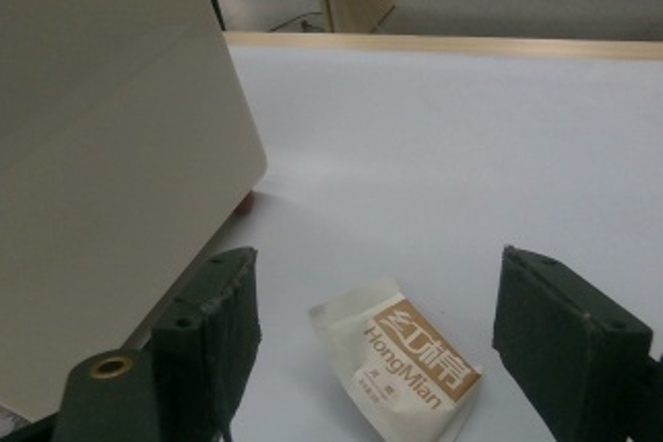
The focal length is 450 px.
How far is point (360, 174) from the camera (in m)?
0.254
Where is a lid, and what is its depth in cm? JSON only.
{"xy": [54, 186], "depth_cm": 14.2}
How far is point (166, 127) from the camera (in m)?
0.175
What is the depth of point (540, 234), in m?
0.206
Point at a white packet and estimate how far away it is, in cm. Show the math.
Location: (409, 376)
Edges: (345, 293), (455, 438)
Span in the image = √((455 - 345)² + (438 - 293)²) = 182 px
Real span ≈ 6.4 cm
Distance from the camera = focal length · real span / span in the image = 450 · 6.4 / 182 = 15.8 cm
